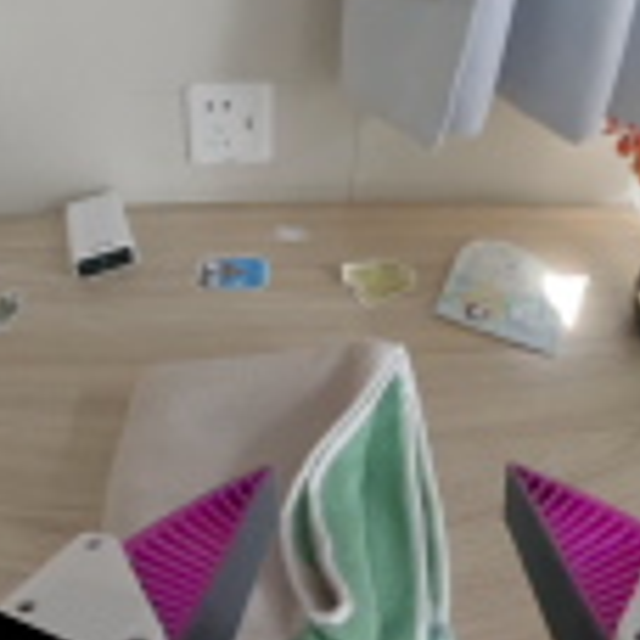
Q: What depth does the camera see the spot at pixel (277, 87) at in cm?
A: The spot at pixel (277, 87) sits 45.0 centimetres from the camera.
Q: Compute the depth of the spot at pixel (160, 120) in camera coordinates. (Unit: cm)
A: Judging by eye, the spot at pixel (160, 120) is 46.1 centimetres from the camera.
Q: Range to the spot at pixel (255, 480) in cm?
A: The depth of the spot at pixel (255, 480) is 14.5 centimetres.
